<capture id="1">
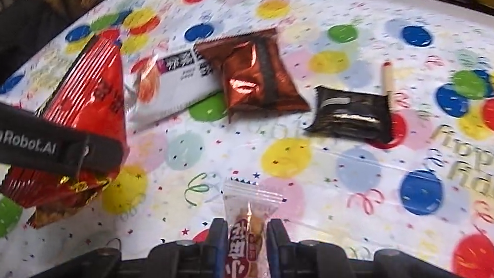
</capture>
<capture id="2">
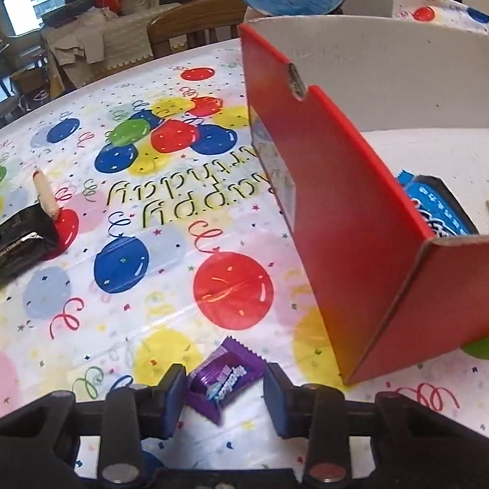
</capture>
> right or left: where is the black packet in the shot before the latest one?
Right.
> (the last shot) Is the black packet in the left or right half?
Left.
